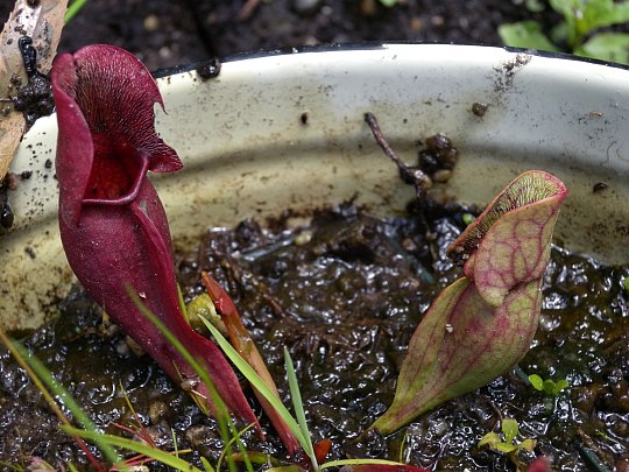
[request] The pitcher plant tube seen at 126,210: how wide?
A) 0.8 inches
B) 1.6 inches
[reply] B
